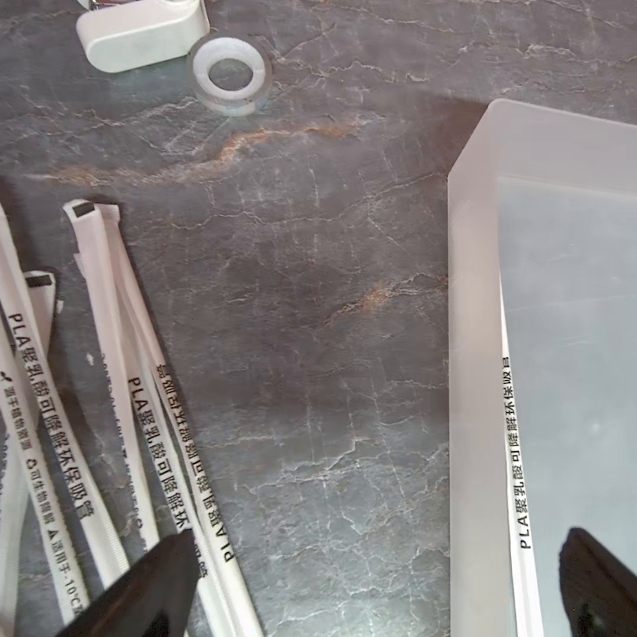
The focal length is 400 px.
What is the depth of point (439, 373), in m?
0.220
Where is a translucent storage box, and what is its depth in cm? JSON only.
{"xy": [626, 225], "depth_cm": 26.2}
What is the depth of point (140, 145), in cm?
21.7
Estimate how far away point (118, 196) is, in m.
0.210
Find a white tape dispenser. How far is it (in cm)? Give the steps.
Location: (143, 22)
Endpoints: (76, 24), (203, 6)
Size in pixels = sqrt((203 - 76)**2 + (24 - 6)**2) = 128 px
True size ~ 6.3 cm
Depth = focal length * true size / size in pixels = 400 * 6.3 / 128 = 19.7 cm
